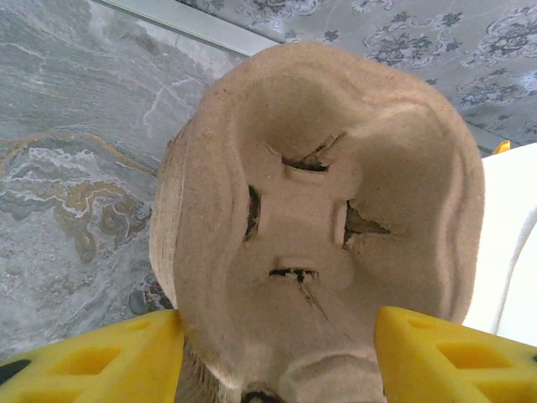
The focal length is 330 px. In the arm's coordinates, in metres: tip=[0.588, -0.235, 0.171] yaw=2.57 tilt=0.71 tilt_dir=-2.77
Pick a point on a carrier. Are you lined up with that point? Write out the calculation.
Carrier: at (319, 193)
Where the gripper would land if lowered vertically: (264, 319)
Offset right in the image ≈ 0.038 m
Offset up in the image ≈ 0.043 m
Image right, in the arm's axes = (cos(yaw), sin(yaw)) = (cos(2.57), sin(2.57)) = (-0.841, 0.541)
Image up, in the arm's axes = (-sin(yaw), cos(yaw)) = (-0.541, -0.841)
Move = offset right · image right + offset up · image up = 0.038 · (-0.841, 0.541) + 0.043 · (-0.541, -0.841) = (-0.055, -0.016) m
New position = tip + move = (0.588, -0.235) + (-0.055, -0.016) = (0.533, -0.251) m
Distance to move = √((-0.055)² + (-0.016)²) = 0.057 m
Lined up (within 0.02 m)? 0.057 ≥ 0.02, so no
